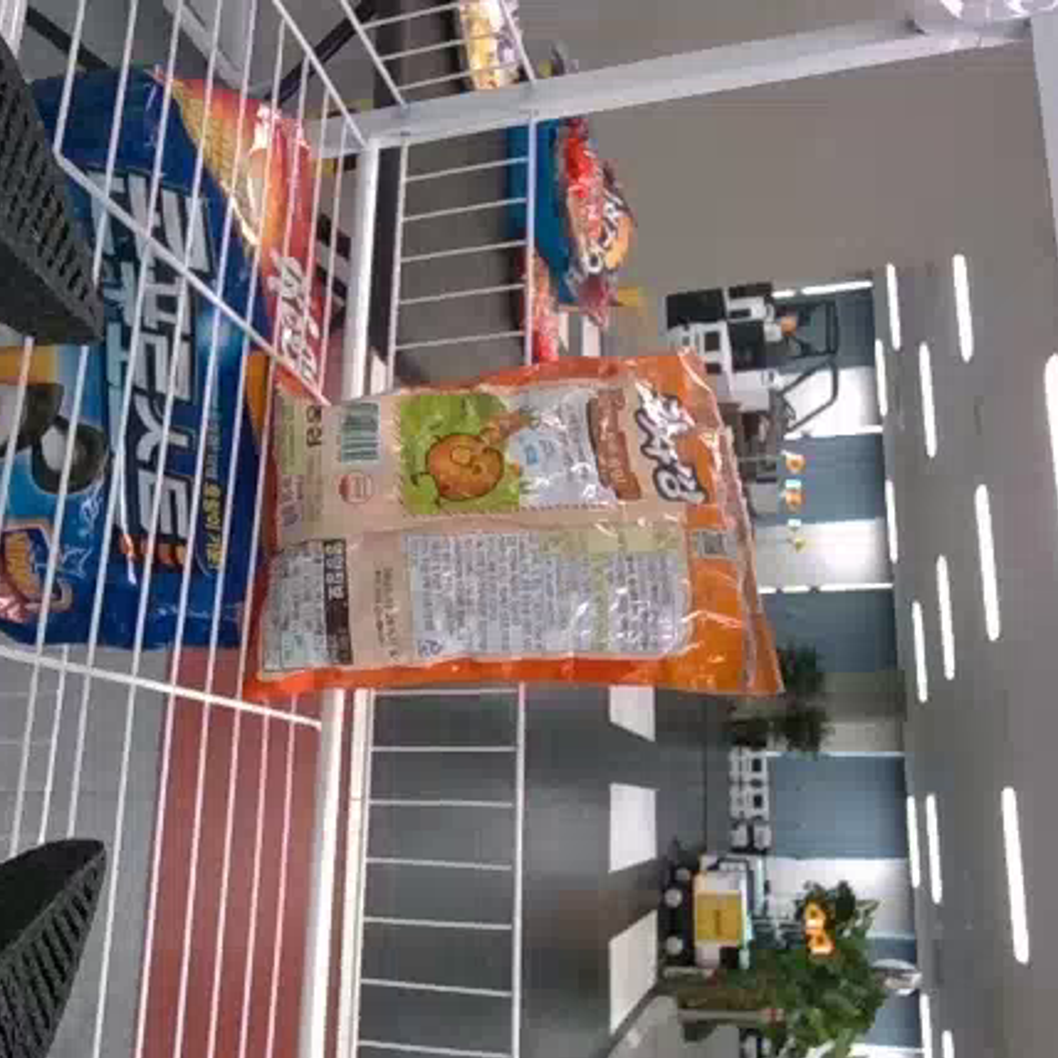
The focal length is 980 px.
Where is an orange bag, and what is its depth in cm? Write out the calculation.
Position in the image: (507, 532)
Opposite edges: (272, 526), (746, 523)
Size in the image = sqrt((746 - 272)**2 + (526 - 523)**2) = 474 px
Real size ~ 20.4 cm
Depth = focal length * real size / size in the image = 980 * 20.4 / 474 = 42.2 cm
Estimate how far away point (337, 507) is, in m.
0.402
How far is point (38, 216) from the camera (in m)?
0.138
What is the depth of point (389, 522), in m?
0.400
